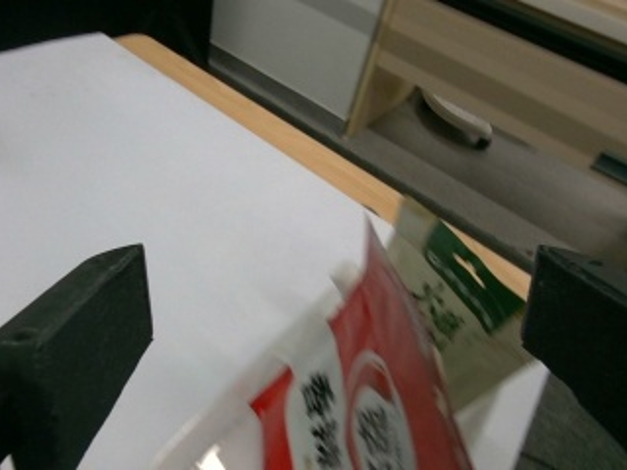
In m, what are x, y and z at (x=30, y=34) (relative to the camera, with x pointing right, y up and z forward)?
(-0.834, 0.592, 1.215)

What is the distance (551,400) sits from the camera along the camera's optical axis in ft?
3.737

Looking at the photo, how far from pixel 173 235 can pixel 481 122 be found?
1735 millimetres

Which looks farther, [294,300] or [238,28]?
[238,28]

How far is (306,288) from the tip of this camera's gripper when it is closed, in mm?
320

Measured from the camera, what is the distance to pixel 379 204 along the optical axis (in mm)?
571

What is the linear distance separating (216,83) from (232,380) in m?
0.511

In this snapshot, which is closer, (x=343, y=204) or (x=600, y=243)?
(x=343, y=204)

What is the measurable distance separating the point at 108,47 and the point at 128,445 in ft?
2.010

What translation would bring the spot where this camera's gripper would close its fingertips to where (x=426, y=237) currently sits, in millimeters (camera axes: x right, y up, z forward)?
(73, 4, 184)

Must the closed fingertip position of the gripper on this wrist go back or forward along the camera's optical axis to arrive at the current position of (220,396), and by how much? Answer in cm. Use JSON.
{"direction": "forward", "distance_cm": 21.4}

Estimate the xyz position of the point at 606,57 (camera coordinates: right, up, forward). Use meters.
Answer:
(0.773, 0.469, 1.142)

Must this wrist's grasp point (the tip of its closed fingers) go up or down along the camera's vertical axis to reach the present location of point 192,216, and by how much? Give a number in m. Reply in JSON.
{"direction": "up", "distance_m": 0.027}

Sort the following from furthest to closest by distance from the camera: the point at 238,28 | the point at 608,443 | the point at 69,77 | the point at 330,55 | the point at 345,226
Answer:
the point at 238,28, the point at 330,55, the point at 608,443, the point at 69,77, the point at 345,226

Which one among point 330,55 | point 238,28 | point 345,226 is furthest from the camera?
point 238,28

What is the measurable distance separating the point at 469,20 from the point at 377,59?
1.122ft

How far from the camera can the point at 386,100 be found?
1877 mm

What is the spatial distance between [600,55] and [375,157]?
77.5 centimetres

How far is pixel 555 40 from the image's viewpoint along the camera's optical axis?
1188 mm

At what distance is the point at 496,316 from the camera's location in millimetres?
269

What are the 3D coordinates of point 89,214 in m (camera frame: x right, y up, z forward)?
(-0.232, 0.021, 0.431)

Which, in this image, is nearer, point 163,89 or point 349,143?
point 163,89

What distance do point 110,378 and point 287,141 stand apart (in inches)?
22.42

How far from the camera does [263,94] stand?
1.809m

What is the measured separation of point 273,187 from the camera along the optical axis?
52.2cm

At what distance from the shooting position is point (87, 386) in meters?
0.068

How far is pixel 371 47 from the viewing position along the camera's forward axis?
149.7 centimetres
